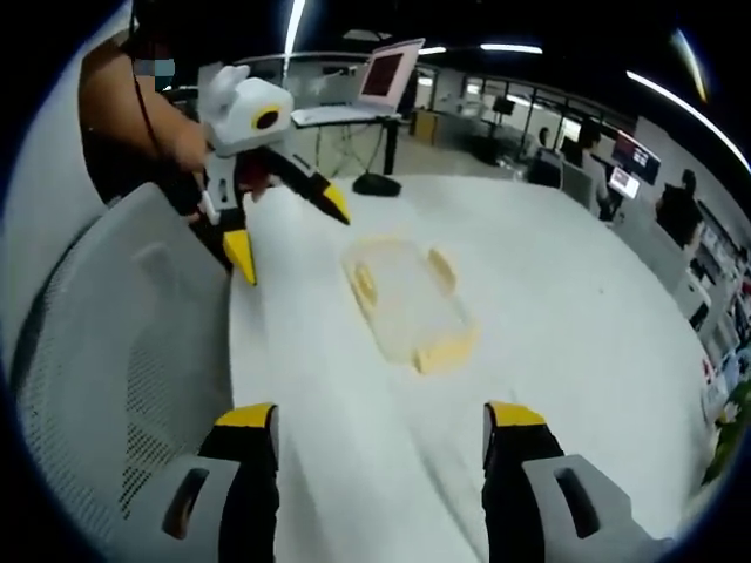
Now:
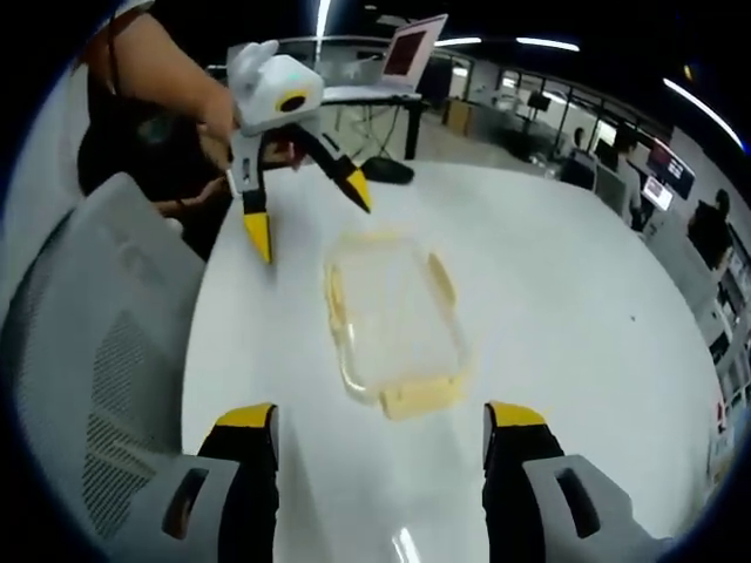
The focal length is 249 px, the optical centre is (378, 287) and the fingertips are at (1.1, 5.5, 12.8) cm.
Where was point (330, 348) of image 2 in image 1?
[361, 331]
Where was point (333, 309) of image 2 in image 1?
[364, 296]
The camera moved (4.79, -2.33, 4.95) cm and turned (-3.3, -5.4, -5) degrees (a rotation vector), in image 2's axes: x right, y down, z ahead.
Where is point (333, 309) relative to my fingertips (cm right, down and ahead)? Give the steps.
Match in image 1: (364, 296)
Lens distortion: small
Corrected for the turn = (364, 296) rotated by (3.3, 5.4, 5) degrees = (387, 281)
Parallax in x = 387 - 333 = 54 px
Pixels from centre = 387 - 378 = 9 px
Depth = (focal length * move right - pixels from centre * move ahead) / parallax = (249 * 4.79 - 9 * 4.95) / 54 = (1192.71 - 44.55) / 54 = 1148.16 / 54 = 21.3 cm
Right of the camera = (x - centre x) * depth / focal length = (333 - 378) * 21.3 / 249 = -3.8 cm
Down from the camera = (y - centre y) * depth / focal length = (309 - 287) * 21.3 / 249 = 1.9 cm
Offset = (right, down, depth) - fingertips = (-3.8, 1.9, 21.3) - (1.1, 5.5, 12.8) = (-4.9, -3.6, 8.5) cm
If I closed now, would that point be between the fingertips? no
